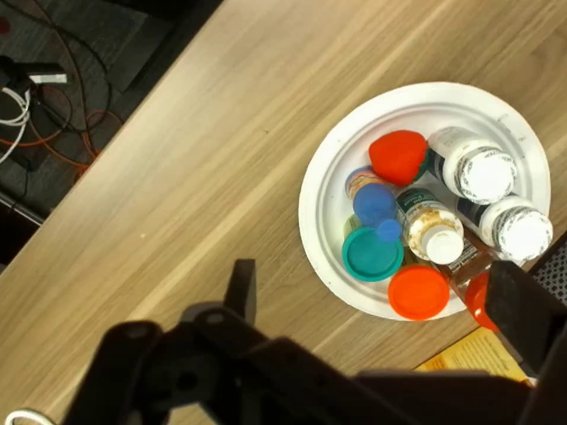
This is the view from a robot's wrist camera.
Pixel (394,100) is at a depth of 34.6cm.
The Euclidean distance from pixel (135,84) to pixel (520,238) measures 134.6cm.
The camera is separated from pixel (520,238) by 31.6cm.
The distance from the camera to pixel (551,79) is 35.9cm.
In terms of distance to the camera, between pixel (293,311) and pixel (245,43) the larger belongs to pixel (293,311).
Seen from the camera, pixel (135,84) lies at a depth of 141.1cm.
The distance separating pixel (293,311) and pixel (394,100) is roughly 22.6cm.
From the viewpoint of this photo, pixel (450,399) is 8.7cm away.
